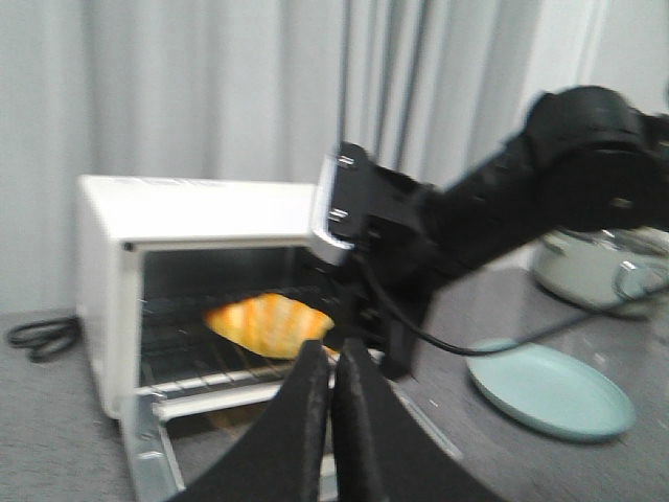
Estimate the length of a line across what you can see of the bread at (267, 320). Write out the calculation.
Physical span ≈ 6.2 cm
Edges: (253, 352), (280, 295)
Span in pixels = sqrt((280 - 253)^2 + (352 - 295)^2) = 63 px
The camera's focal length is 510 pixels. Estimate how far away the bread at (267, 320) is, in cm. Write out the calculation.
Distance from the camera = focal length * physical span / span in pixels = 510 * 6.2 / 63 = 50.2 cm
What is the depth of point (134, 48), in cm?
67.0
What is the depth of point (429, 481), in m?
0.064
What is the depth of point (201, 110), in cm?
75.4
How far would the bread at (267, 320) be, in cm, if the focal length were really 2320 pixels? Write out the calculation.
Distance from the camera = focal length * physical span / span in pixels = 2320 * 6.2 / 63 = 228.3 cm
